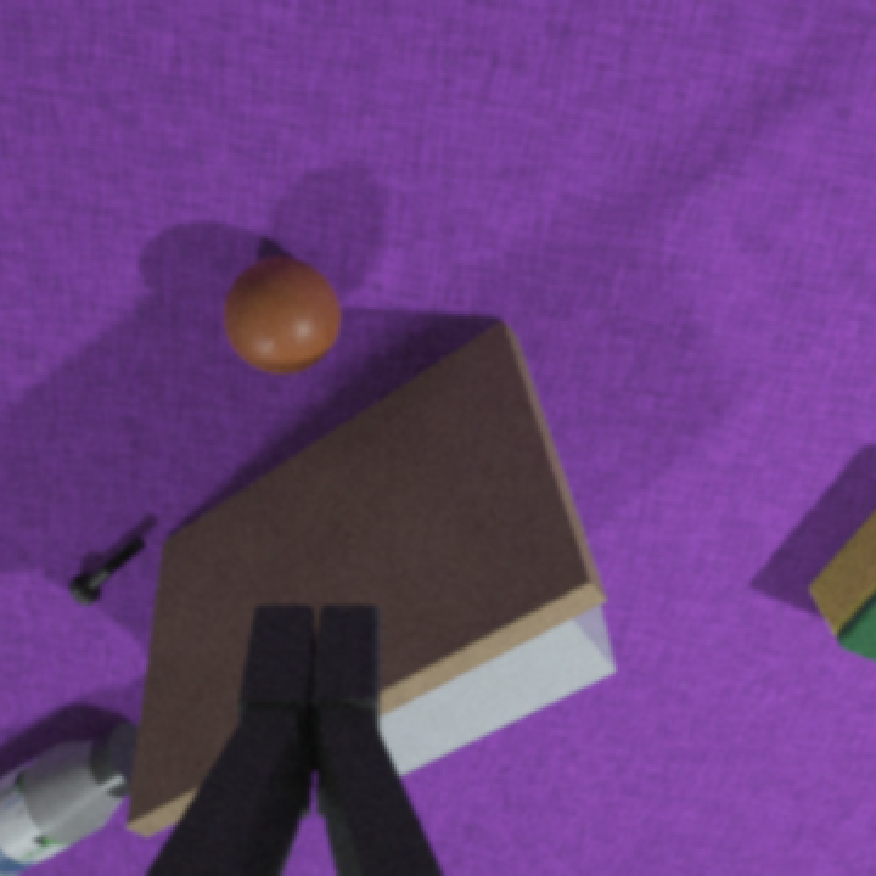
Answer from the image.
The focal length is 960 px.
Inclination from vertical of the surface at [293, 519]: 12 degrees
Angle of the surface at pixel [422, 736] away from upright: 90 degrees
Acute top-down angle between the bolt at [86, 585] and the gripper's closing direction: 44 degrees
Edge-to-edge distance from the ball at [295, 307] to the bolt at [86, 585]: 11 cm
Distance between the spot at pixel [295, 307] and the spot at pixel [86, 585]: 17 cm
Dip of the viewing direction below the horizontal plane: 60 degrees
